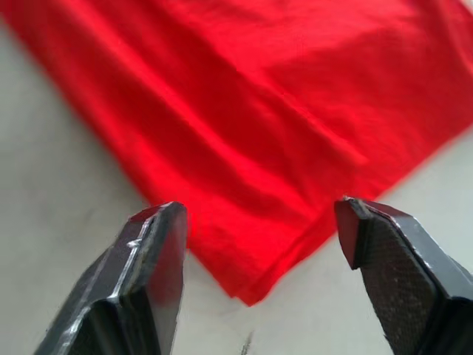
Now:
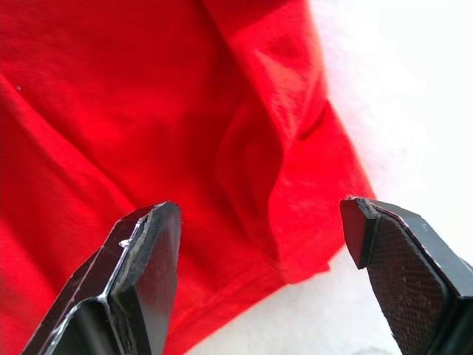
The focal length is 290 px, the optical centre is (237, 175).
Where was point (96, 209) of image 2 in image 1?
[222, 175]
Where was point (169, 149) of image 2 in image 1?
[266, 121]
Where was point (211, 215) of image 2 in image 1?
[307, 170]
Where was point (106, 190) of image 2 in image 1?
[228, 157]
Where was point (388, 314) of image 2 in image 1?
on the gripper
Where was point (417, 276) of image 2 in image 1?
on the gripper
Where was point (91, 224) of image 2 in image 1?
[220, 188]
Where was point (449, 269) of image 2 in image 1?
on the gripper
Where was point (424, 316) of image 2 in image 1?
on the gripper
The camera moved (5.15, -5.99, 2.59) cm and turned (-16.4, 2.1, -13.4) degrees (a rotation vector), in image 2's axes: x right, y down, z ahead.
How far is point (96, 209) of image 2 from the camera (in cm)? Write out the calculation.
In image 1: (222, 175)
Lens distortion: small
Without the rotation = (222, 175) rotated by (16.4, -2.1, 13.4) degrees = (221, 85)
Disparity in x = 221 - 96 = 125 px
Pixels from centre = 221 - 237 = -16 px
Depth = (focal length * move right - pixels from centre * move ahead) / disparity = (290 * 5.15 - (-16) * 2.59) / 125 = (1493.5 - (-41.44)) / 125 = 1534.94 / 125 = 12.3 cm
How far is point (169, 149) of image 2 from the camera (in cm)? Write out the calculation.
In image 1: (266, 121)
Lens distortion: small
Without the rotation = (266, 121) rotated by (16.4, -2.1, 13.4) degrees = (281, 37)
Disparity in x = 281 - 169 = 112 px
Pixels from centre = 281 - 237 = 44 px
Depth = (focal length * move right - pixels from centre * move ahead) / disparity = (290 * 5.15 - 44 * 2.59) / 112 = (1493.5 - 113.96) / 112 = 1379.54 / 112 = 12.3 cm
